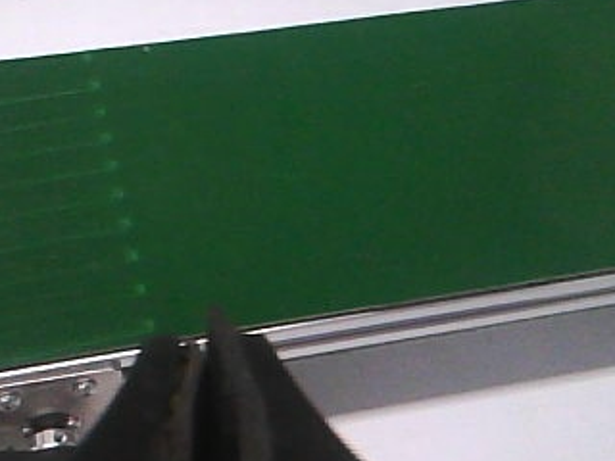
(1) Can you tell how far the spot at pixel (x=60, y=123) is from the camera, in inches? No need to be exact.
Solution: 14 inches
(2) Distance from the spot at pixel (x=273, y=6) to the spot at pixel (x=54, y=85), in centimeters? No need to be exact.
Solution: 19 centimeters
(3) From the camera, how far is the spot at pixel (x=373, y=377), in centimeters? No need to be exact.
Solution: 38 centimeters
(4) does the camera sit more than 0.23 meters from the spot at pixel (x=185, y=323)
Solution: Yes
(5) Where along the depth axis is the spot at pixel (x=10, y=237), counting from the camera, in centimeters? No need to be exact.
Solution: 33 centimeters
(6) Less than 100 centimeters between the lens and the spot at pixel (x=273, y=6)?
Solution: Yes
